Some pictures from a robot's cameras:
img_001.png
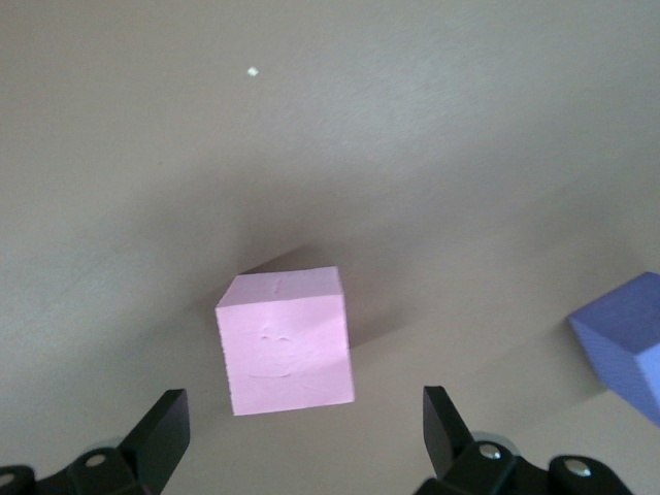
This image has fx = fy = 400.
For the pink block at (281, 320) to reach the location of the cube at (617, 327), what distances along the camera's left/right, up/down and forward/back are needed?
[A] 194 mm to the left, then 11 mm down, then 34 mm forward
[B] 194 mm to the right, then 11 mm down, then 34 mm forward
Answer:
B
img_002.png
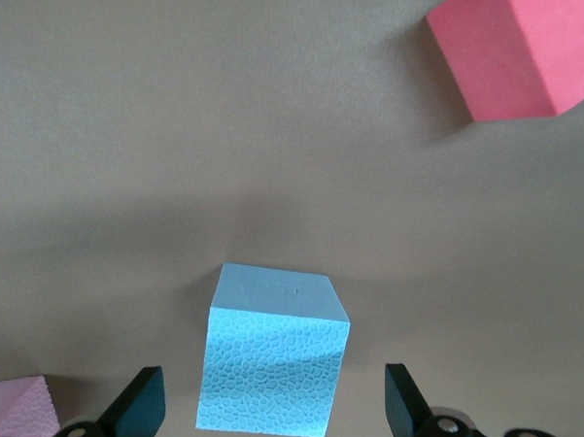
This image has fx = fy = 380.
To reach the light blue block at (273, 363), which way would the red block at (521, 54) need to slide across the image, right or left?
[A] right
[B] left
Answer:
B
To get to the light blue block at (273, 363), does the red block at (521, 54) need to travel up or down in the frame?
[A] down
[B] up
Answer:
A
